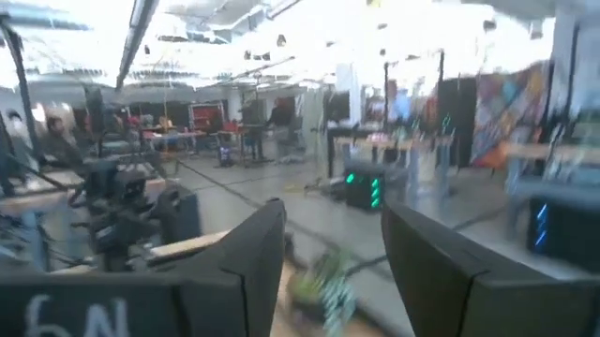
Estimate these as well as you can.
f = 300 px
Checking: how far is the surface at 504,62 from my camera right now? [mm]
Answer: Approximately 3551 mm.
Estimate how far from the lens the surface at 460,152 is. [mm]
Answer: Close to 3926 mm.
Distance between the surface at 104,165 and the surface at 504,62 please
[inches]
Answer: My estimate is 168.3 in.
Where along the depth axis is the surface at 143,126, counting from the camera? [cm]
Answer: Roughly 446.6 cm.
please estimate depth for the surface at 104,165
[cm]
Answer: Estimated at 58.4 cm.
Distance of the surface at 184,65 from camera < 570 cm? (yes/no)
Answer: yes
